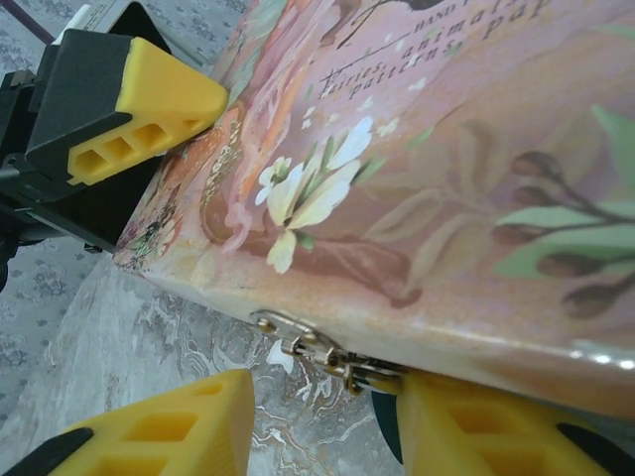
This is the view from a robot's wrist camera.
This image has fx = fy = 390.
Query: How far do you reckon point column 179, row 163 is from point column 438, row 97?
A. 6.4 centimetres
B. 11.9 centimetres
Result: B.
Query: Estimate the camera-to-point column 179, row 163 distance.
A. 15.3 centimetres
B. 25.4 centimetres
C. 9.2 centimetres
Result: A.
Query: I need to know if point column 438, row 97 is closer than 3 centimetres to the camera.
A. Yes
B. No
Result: B.
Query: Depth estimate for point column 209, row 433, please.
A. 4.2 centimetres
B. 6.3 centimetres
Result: B.
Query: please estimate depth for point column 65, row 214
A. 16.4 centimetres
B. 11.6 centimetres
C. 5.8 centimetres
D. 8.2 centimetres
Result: A.
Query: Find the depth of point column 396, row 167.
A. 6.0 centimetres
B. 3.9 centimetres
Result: A.
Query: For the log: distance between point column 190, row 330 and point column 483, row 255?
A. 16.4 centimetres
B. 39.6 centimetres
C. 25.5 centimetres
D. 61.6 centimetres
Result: C.
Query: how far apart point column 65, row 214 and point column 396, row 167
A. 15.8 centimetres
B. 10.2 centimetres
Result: A.
